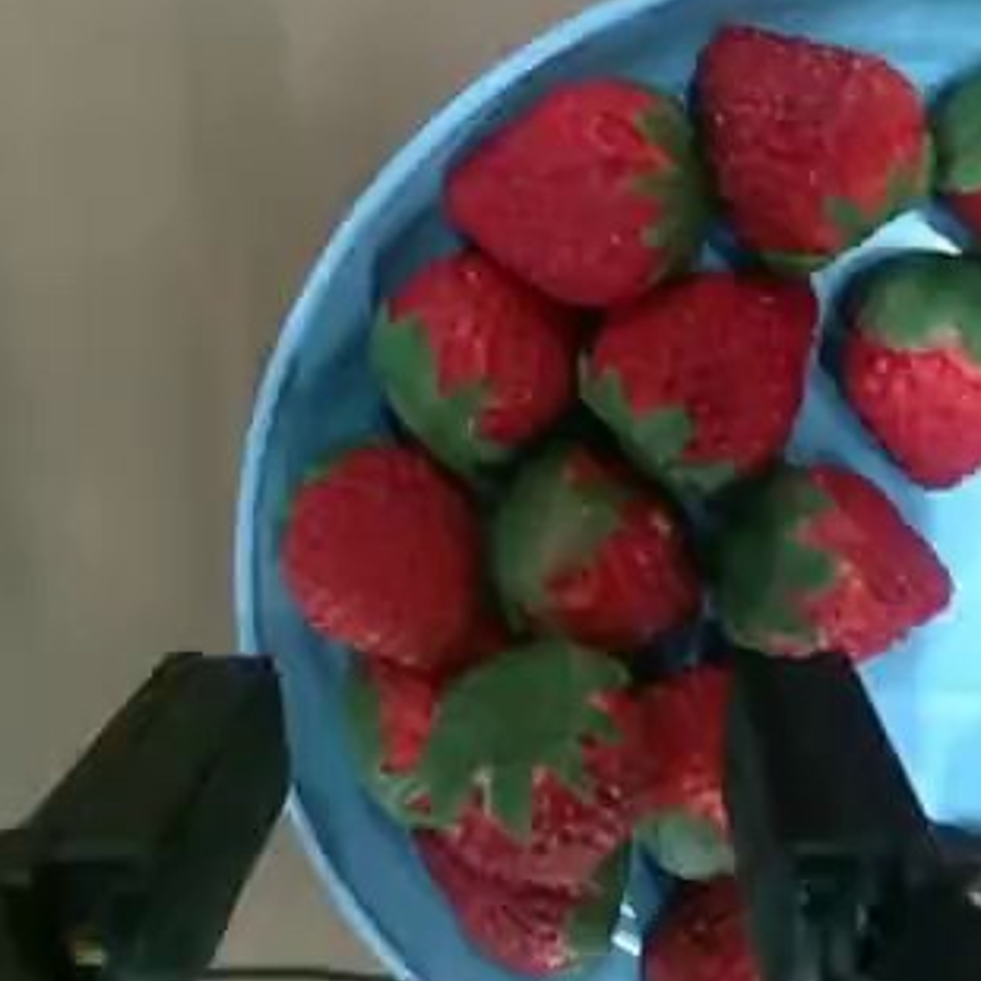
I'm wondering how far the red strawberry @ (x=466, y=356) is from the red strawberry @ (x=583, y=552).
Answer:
around 33 millimeters
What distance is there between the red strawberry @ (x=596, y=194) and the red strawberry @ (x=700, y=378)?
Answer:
around 29 millimeters
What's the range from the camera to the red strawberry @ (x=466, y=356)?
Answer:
around 171 millimeters
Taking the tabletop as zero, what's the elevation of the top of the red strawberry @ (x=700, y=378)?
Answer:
around 34 millimeters
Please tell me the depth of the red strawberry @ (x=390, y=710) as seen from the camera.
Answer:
around 184 millimeters
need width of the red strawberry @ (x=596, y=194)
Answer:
around 32 millimeters
